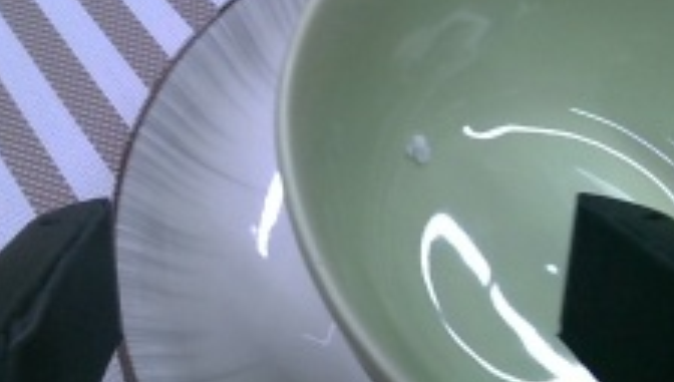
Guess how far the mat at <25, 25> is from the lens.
0.201m
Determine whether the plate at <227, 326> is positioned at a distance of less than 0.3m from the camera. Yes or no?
Yes
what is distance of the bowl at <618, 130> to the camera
0.168m
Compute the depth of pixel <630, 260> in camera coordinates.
0.084m
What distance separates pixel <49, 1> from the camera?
0.206m
